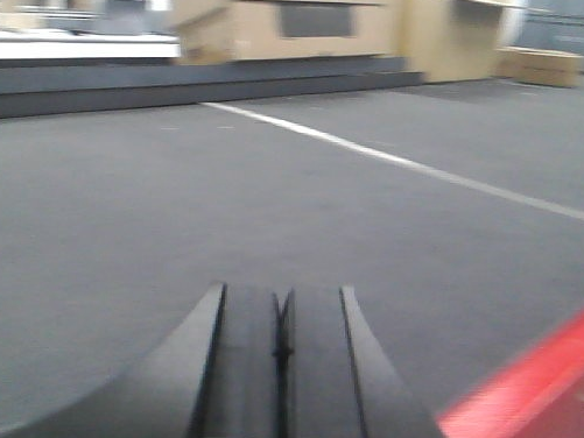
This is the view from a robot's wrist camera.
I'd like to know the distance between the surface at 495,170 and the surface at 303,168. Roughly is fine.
roughly 1 foot
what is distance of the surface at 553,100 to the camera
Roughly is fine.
roughly 5 feet
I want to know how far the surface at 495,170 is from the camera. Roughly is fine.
roughly 3 feet
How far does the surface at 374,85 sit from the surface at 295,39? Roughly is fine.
roughly 1 foot
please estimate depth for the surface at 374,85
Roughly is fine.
roughly 5 feet
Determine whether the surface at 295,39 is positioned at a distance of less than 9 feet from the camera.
yep
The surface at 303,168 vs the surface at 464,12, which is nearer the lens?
the surface at 303,168
